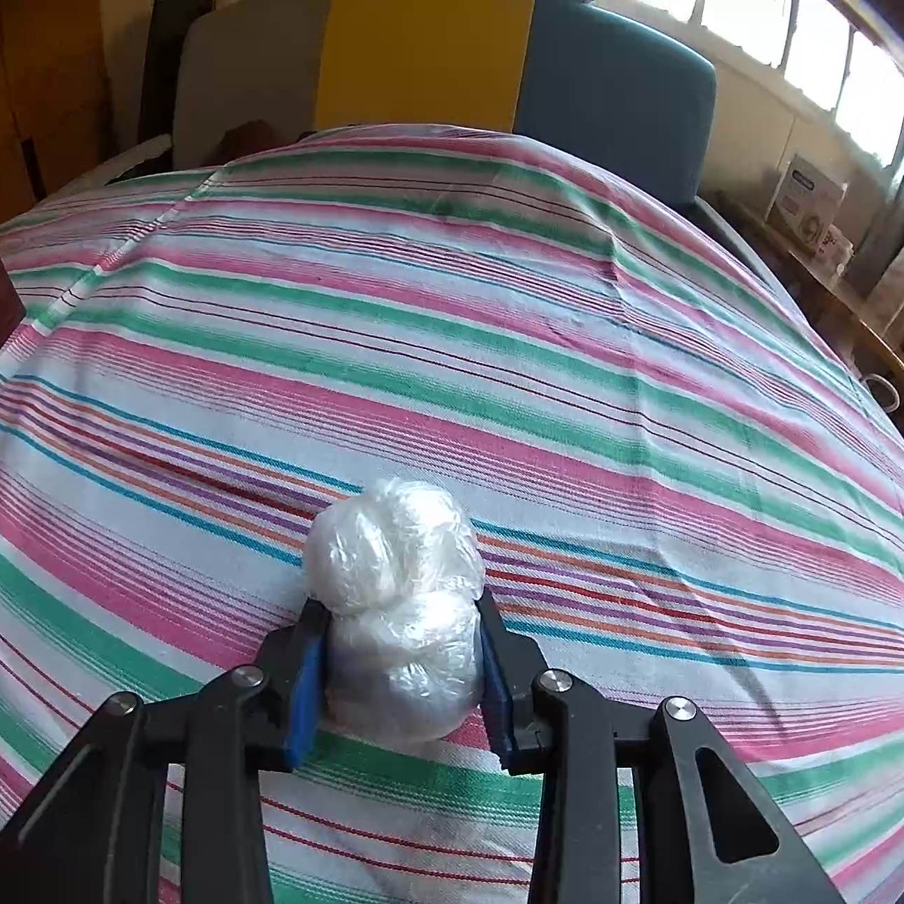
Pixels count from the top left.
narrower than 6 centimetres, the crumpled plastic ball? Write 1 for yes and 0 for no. 1
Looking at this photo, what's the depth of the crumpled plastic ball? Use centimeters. approx. 9.5 centimetres
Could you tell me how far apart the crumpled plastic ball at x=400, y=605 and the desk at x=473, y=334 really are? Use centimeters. approx. 14.2 centimetres
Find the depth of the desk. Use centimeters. approx. 19.1 centimetres
